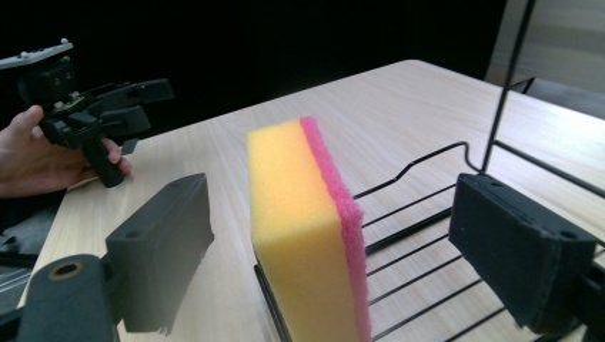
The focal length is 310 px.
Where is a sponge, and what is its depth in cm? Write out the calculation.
Position in the image: (307, 230)
Edges: (251, 236), (361, 227)
Size in pixels = √((361 - 251)² + (236 - 227)²) = 110 px
Physical size ≈ 3.1 cm
Depth = focal length · physical size / size in pixels = 310 · 3.1 / 110 = 8.7 cm
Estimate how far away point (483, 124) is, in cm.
36.6
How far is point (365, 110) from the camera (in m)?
0.45
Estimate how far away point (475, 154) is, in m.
0.32
